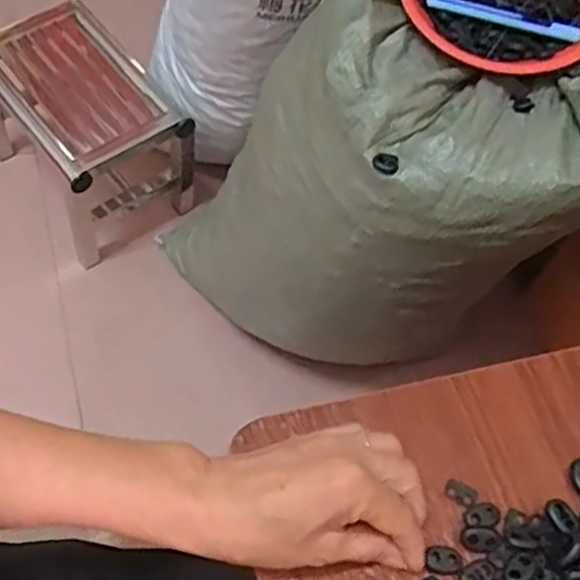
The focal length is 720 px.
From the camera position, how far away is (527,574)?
0.399 meters

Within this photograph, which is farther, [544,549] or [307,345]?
[307,345]

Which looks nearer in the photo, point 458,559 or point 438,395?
point 458,559

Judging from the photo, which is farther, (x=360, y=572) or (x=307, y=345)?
(x=307, y=345)

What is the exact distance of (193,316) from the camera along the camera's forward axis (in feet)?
3.565

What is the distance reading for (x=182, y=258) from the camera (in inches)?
42.91

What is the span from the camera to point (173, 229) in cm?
114.8

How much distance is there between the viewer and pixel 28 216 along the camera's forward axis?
1290 millimetres

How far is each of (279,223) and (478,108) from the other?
9.72 inches

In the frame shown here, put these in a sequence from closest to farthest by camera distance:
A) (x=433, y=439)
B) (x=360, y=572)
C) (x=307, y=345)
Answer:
(x=360, y=572), (x=433, y=439), (x=307, y=345)

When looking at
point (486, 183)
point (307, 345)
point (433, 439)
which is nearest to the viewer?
point (433, 439)

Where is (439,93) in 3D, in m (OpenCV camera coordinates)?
(0.130, -0.171, 0.661)

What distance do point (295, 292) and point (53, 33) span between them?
585mm

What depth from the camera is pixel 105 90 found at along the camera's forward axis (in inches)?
49.00

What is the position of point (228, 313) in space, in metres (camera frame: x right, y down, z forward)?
(-0.086, 0.033, 0.993)

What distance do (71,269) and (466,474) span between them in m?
0.778

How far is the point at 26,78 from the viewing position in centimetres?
112.9

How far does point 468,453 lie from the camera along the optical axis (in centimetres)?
44.7

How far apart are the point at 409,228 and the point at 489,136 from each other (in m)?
0.101

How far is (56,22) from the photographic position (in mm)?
1071

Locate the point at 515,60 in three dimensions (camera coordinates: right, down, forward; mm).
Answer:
(196, -200, 667)

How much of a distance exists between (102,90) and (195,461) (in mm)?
1006

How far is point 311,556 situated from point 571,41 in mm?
530
